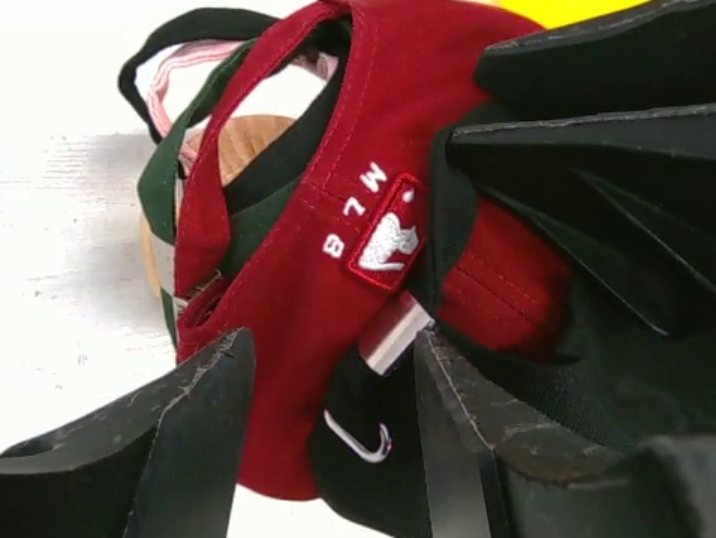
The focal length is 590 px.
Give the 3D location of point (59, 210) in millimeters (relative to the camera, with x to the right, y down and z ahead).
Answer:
(-168, -33, 329)

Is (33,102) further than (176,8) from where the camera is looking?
No

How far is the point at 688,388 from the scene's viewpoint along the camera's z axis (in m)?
0.16

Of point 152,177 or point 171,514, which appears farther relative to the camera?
point 152,177

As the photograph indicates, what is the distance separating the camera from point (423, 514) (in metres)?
0.16

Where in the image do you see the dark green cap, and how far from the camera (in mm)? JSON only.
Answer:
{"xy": [164, 182], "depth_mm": 172}

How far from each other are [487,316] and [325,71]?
90 millimetres

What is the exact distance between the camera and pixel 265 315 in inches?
6.27

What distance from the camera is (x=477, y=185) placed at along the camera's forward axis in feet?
0.52

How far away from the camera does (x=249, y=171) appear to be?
0.546 ft

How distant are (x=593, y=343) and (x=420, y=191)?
0.06m

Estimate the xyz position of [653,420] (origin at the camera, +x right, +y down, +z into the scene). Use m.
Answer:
(0.078, 0.040, 0.155)

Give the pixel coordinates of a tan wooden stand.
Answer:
(252, 138)

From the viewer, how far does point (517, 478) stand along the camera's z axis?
0.06 m

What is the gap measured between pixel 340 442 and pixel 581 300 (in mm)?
78

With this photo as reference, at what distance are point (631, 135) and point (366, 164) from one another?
0.205 feet

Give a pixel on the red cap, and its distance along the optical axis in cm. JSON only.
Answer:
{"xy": [334, 215], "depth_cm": 15.2}

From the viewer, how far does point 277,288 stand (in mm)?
157

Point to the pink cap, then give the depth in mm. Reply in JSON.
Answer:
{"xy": [162, 90], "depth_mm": 190}

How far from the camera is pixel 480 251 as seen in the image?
0.511 ft
